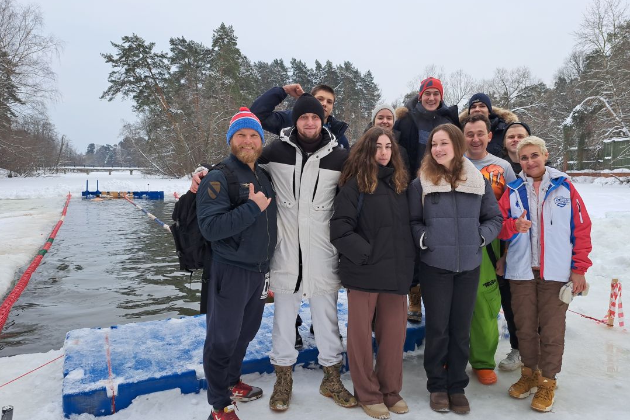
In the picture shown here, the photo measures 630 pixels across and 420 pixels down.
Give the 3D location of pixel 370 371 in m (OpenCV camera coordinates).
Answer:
(0.43, 1.24, 3.01)

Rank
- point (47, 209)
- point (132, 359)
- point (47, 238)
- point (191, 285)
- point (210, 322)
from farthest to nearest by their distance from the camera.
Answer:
1. point (47, 209)
2. point (47, 238)
3. point (191, 285)
4. point (132, 359)
5. point (210, 322)

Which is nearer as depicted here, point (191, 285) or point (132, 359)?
point (132, 359)

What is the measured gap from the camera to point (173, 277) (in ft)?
25.3

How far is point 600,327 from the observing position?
4.51m

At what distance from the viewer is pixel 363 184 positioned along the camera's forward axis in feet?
9.53

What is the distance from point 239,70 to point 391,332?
39.4 m

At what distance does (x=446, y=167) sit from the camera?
9.95 ft

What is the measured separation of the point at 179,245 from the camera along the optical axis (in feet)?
9.60

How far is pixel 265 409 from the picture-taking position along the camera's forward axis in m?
2.93

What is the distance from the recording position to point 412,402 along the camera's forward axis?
3.07 m

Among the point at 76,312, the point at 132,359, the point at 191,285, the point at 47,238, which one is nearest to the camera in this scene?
the point at 132,359

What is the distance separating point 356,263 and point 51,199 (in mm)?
26838

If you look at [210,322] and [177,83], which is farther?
[177,83]

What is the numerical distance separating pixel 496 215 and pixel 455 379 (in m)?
1.33

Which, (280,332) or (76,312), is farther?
(76,312)

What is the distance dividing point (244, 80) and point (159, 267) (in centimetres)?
3402

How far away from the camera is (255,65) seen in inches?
2235

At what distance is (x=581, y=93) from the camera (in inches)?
1332

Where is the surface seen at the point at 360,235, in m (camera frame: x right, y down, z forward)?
(0.34, 0.19, 2.93)

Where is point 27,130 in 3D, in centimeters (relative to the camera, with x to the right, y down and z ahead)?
(-2923, -806, 4131)

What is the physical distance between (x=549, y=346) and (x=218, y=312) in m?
2.52

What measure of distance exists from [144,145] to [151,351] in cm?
4924
